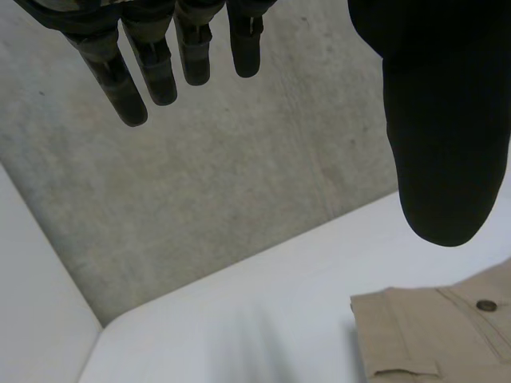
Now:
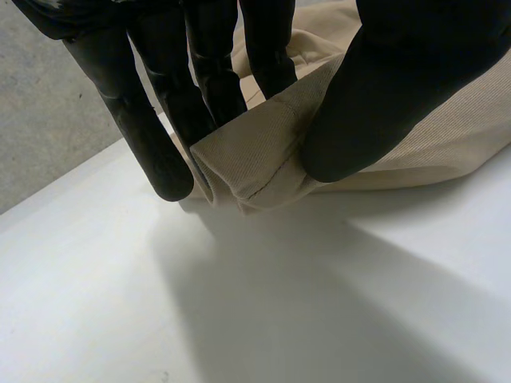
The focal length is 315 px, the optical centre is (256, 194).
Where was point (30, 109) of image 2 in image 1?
[196, 224]
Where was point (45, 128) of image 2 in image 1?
[202, 239]
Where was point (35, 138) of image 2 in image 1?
[193, 246]
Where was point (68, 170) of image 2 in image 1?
[209, 273]
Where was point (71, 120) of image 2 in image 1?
[222, 235]
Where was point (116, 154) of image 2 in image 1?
[256, 284]
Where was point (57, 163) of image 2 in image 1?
[202, 266]
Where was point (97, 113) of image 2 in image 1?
[243, 232]
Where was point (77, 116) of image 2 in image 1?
[227, 232]
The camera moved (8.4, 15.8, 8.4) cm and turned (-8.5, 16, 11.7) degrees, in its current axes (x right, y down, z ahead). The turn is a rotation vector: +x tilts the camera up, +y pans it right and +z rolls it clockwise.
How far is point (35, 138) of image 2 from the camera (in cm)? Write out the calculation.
In image 1: (193, 246)
Lens distortion: small
Without the rotation = (193, 246) rotated by (8.5, -16, -11.7) degrees = (104, 224)
Shift in y = 224 - 138 = 86 px
Pixels from centre = 224 - 194 = 30 px
Depth = (focal length · move down - pixels from centre · move ahead) / shift = (315 · 15.8 - 30 · 8.4) / 86 = (4977 - 252) / 86 = 4725 / 86 = 54.9 cm
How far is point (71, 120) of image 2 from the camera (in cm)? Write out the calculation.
In image 1: (222, 235)
Lens distortion: small
Without the rotation = (222, 235) rotated by (8.5, -16, -11.7) degrees = (134, 205)
Shift in y = 205 - 120 = 85 px
Pixels from centre = 205 - 194 = 11 px
Depth = (focal length · move down - pixels from centre · move ahead) / shift = (315 · 15.8 - 11 · 8.4) / 85 = (4977 - 92.4) / 85 = 4884.6 / 85 = 57.5 cm
